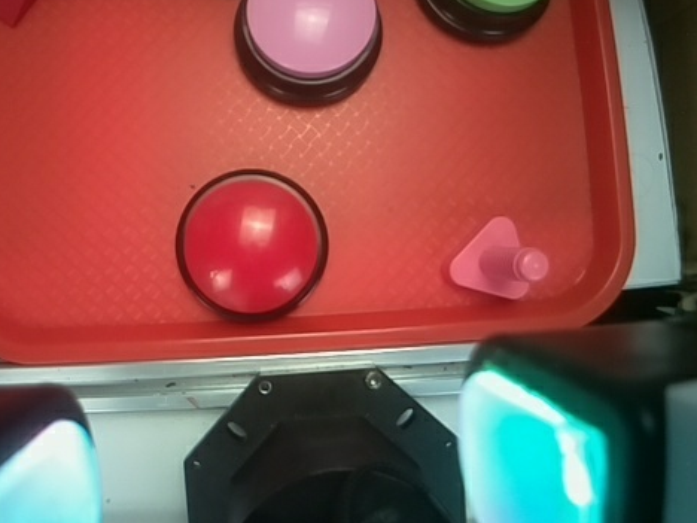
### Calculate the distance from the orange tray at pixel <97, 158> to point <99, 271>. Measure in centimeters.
About 6.7 centimeters apart.

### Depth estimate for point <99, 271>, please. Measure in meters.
Around 0.272 meters.

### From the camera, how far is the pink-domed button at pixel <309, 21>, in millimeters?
The depth is 252 millimeters.

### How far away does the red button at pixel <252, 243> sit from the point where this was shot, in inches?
9.8 inches or so.

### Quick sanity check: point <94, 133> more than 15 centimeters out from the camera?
Yes

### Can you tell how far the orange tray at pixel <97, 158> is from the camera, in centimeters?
Somewhere near 27.1 centimeters.

